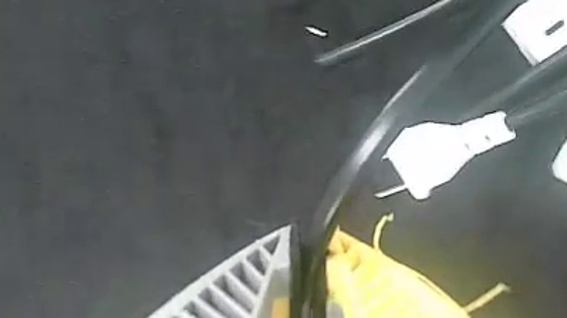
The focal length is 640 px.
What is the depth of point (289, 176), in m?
0.225
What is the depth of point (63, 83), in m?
0.239
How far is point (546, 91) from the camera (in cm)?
19.3
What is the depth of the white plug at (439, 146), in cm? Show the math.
Physical span ~ 3.5 cm
Endpoints: (398, 175), (487, 114)
Apparent span = sqrt((487 - 398)**2 + (175 - 114)**2) = 108 px
Depth = focal length * physical span / apparent span = 640 * 3.5 / 108 = 20.7 cm
